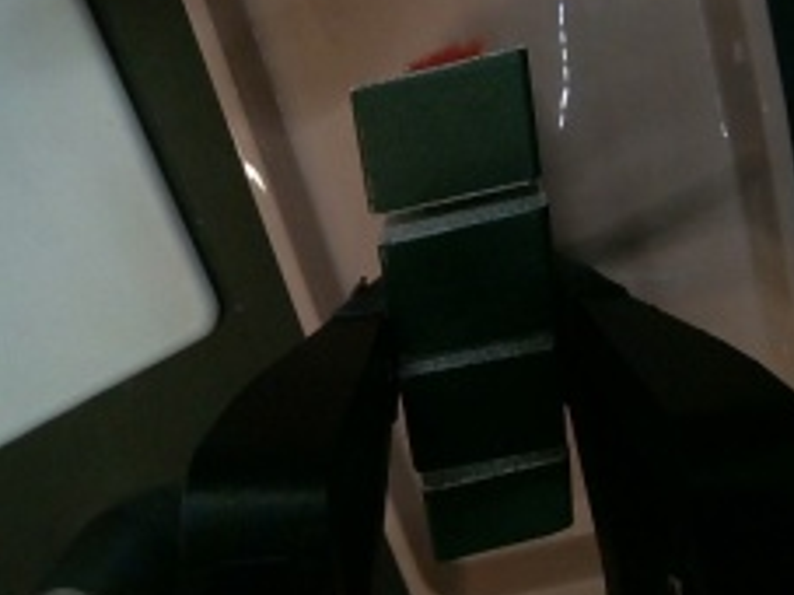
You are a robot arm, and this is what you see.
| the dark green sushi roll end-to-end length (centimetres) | 3.5 |
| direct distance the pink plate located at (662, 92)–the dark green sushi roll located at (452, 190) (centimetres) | 8.7 |
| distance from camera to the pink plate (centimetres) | 16.7 |
